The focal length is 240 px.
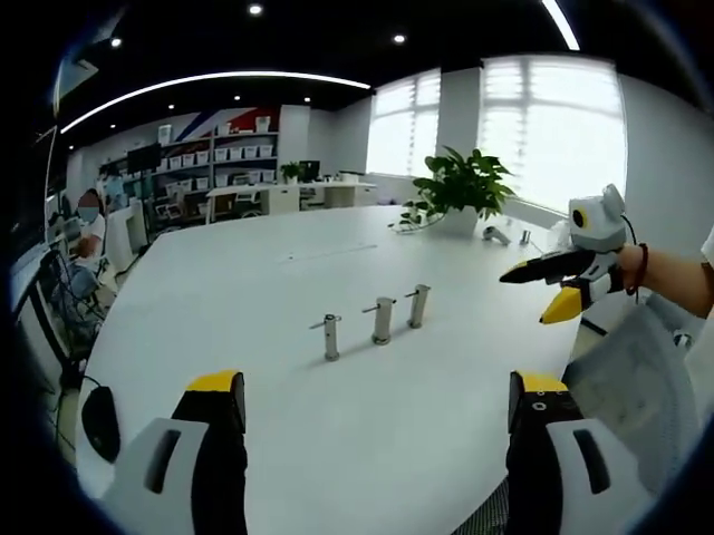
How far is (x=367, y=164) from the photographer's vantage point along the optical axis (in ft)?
14.468

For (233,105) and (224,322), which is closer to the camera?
(224,322)

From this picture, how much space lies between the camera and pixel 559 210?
174.6cm

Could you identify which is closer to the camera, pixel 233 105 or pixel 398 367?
pixel 398 367

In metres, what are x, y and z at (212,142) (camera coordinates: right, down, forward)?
(-3.406, -2.782, 3.649)

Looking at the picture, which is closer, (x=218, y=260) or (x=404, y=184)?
(x=218, y=260)

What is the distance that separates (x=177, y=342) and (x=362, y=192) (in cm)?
350.8

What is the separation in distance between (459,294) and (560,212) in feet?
7.216

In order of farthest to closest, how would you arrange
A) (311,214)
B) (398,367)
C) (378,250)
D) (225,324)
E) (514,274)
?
(311,214) → (378,250) → (225,324) → (398,367) → (514,274)

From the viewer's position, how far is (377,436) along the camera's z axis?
0.613 feet

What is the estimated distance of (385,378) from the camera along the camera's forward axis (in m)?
0.259

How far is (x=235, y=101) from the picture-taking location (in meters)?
3.780

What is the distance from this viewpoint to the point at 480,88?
201.7cm

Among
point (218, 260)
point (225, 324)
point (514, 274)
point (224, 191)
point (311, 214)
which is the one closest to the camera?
point (514, 274)

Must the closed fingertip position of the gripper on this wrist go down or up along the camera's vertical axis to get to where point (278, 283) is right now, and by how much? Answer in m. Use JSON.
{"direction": "up", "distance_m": 0.034}

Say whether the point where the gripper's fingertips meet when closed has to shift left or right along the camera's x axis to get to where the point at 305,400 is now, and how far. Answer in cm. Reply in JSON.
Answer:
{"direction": "left", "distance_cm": 7.4}

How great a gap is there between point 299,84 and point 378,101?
199.6 centimetres

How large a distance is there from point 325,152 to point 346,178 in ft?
7.023

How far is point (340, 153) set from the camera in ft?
16.917

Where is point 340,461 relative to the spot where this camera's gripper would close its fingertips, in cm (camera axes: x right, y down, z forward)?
(-3.0, 11.0, 4.2)

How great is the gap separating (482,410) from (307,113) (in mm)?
6337

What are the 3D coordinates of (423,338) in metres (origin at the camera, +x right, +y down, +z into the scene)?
(0.076, 0.098, 0.331)

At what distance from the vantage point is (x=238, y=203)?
4110 mm

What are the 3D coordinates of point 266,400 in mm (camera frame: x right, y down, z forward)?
(-113, 139, 209)

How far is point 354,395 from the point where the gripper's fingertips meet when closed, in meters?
0.142

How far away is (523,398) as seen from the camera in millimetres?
74

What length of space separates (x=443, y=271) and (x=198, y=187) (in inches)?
212.51
